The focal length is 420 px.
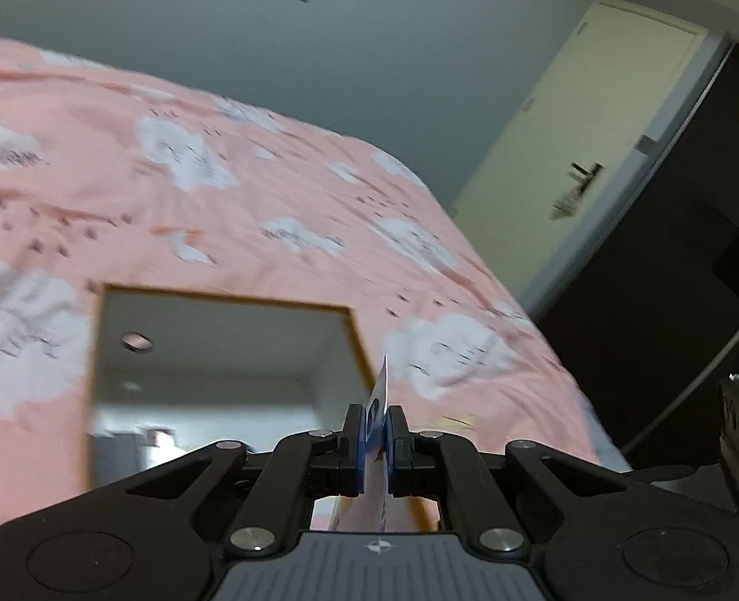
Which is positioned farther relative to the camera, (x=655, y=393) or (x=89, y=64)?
(x=655, y=393)

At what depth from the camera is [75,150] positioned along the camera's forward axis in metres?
0.513

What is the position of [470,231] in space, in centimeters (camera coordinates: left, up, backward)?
(-62.5, 42.9, -257.4)

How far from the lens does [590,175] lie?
1938 mm

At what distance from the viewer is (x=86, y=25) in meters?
1.271

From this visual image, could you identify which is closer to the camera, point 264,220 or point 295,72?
point 264,220

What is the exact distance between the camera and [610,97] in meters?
1.865

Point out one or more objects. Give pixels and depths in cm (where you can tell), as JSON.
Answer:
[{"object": "pink bed cover", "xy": [274, 185], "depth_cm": 87.2}, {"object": "open box", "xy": [353, 343], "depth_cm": 37.2}, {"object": "lotion tube", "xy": [379, 409]}]

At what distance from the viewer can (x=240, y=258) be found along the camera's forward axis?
20.69 inches

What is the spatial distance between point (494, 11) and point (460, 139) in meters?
0.836

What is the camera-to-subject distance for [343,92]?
6.588 ft

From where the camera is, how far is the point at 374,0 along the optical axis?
1733 millimetres

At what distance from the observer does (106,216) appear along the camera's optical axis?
0.464 metres

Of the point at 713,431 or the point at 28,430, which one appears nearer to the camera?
the point at 28,430

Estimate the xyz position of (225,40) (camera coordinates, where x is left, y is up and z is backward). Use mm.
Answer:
(668, 1205, -1616)

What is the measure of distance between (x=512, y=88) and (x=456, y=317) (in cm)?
226.7

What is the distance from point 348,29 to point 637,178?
1.594 m

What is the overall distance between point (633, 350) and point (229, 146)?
1820mm
